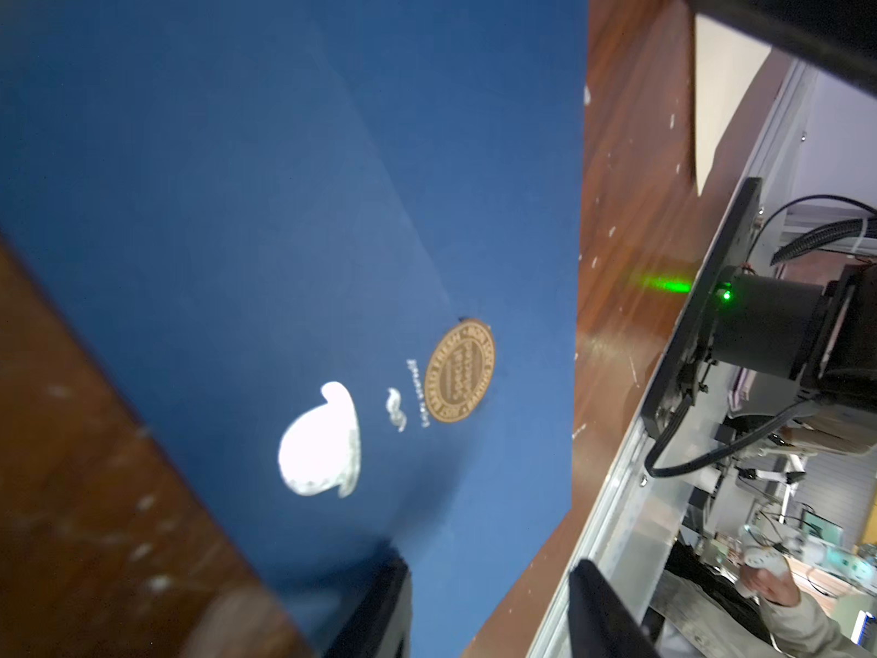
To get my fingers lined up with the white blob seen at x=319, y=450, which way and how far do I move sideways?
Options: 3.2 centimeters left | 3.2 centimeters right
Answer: 3.2 centimeters left
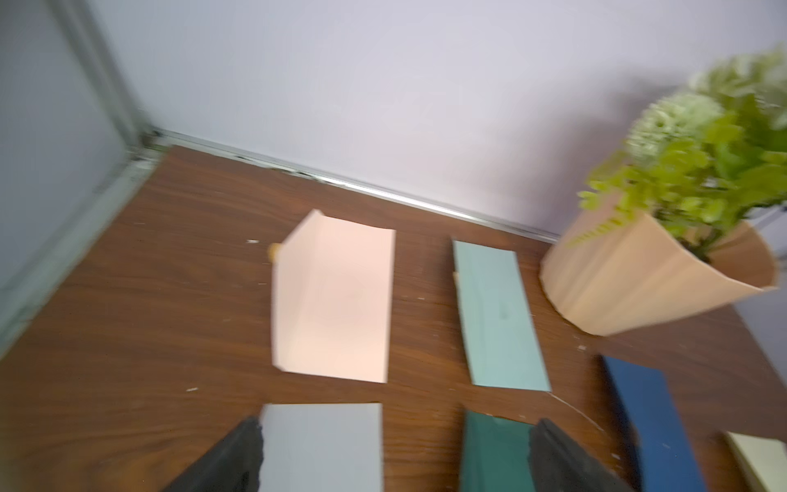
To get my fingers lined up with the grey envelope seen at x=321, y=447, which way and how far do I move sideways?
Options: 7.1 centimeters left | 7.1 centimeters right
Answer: 7.1 centimeters left
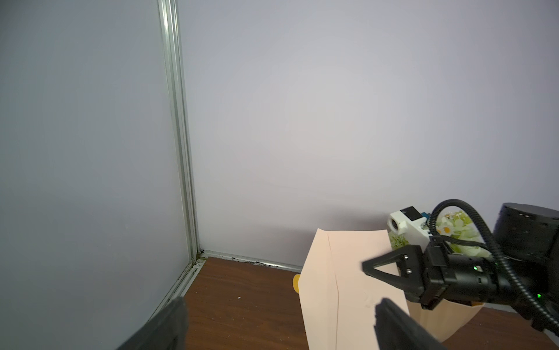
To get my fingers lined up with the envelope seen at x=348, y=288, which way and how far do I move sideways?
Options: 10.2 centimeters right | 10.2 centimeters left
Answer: 10.2 centimeters right
